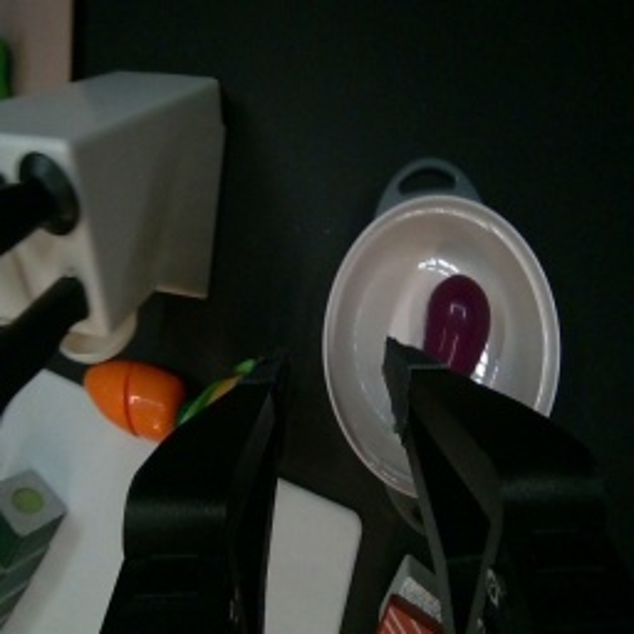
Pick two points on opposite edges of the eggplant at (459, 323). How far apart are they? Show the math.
True span ~ 3.2 cm
Opposite edges: (430, 314), (489, 333)
Span in pixels = sqrt((489 - 430)**2 + (333 - 314)**2) = 62 px
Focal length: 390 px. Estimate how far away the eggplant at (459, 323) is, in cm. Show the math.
Distance = focal length * true span / span in pixels = 390 * 3.2 / 62 = 20.1 cm
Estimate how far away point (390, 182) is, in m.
0.245
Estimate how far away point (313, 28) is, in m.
0.258
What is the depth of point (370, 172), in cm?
24.8
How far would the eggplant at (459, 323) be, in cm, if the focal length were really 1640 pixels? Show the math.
Distance = focal length * true span / span in pixels = 1640 * 3.2 / 62 = 84.6 cm
